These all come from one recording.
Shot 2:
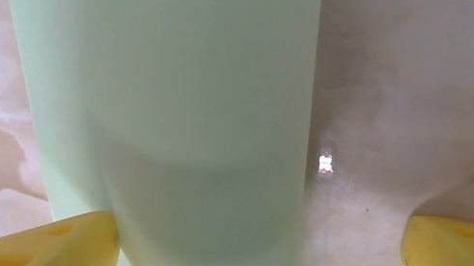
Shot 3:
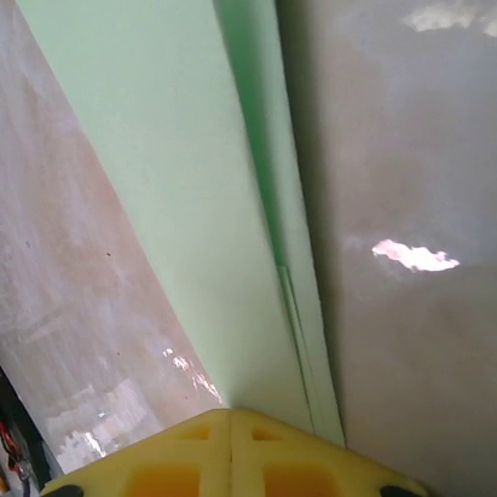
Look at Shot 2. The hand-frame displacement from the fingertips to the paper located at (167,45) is 19 millimetres left, 48 millimetres up and 2 millimetres forward.
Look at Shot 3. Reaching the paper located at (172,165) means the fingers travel 11 millimetres left, 50 millimetres up and 13 millimetres forward.
